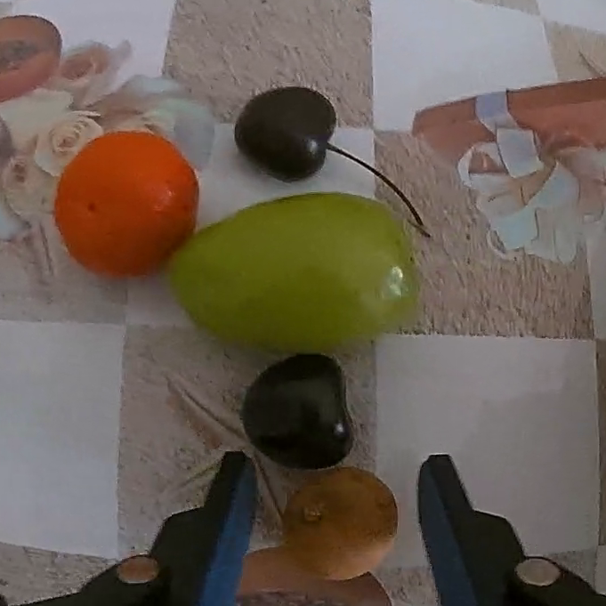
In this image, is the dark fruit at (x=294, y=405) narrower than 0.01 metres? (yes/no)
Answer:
no
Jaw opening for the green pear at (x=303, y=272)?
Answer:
approximately 0.034 metres
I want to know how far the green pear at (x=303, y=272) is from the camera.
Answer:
approximately 0.113 metres
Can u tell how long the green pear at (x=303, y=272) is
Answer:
approximately 0.053 metres
